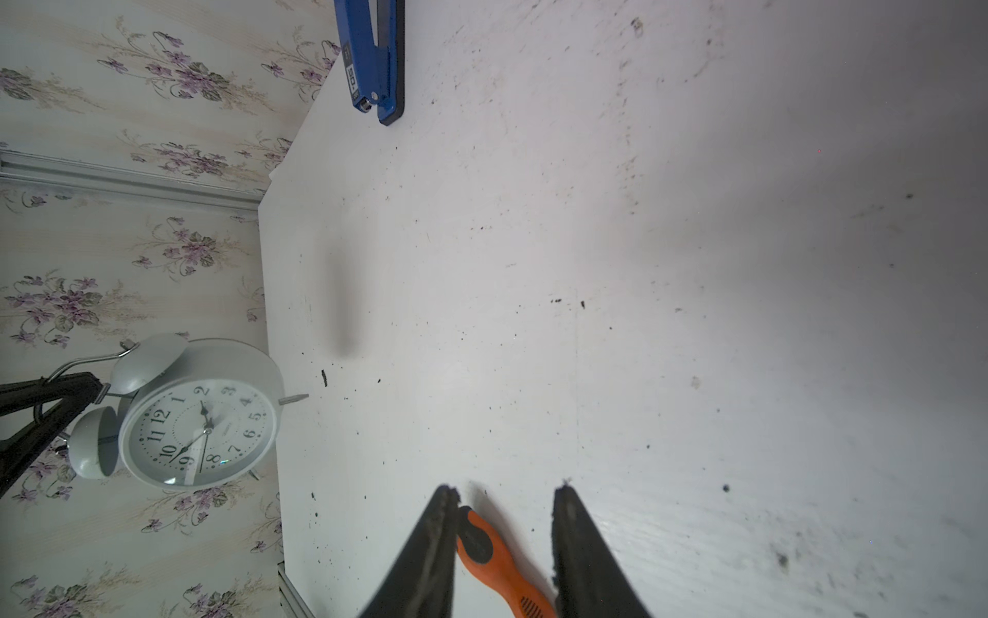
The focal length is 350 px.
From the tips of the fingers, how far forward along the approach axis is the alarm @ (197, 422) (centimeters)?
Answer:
The approach depth from the fingertips to the alarm @ (197, 422) is about 18.7 centimetres.
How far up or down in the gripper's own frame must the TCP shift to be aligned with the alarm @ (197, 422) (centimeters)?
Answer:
The up/down offset of the alarm @ (197, 422) from the tool axis, in the end effector's frame, is 15.3 centimetres down.
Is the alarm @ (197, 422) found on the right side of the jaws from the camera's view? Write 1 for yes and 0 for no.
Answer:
0
